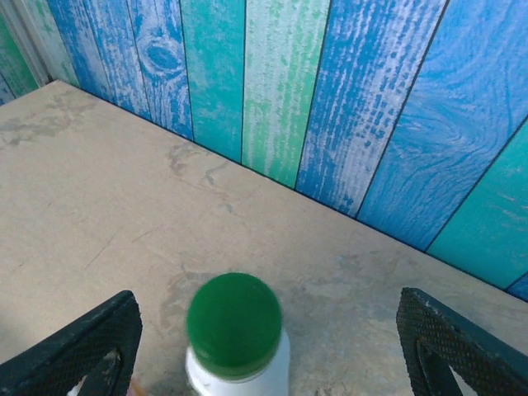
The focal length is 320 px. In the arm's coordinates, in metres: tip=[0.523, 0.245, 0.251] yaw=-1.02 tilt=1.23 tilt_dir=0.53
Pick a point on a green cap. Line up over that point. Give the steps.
Green cap: pixel (233, 317)
Going straight down, the gripper lands at: (263, 349)
Gap right in the picture ≈ -0.013 m
Gap up in the picture ≈ 0.011 m
Picture right, in the arm's axes = (cos(yaw), sin(yaw)) = (cos(-1.02), sin(-1.02)) = (0.523, -0.852)
Picture up, in the arm's axes = (-sin(yaw), cos(yaw)) = (0.852, 0.523)
Move = gap right × picture right + gap up × picture up = -0.013 × (0.523, -0.852) + 0.011 × (0.852, 0.523) = (0.003, 0.017) m
New position = tip + move = (0.523, 0.245) + (0.003, 0.017) = (0.526, 0.262) m
Length of the move = √(0.003² + 0.017²) = 0.017 m
Lined up to begin with (within 0.02 m)? 0.017 < 0.02, so yes
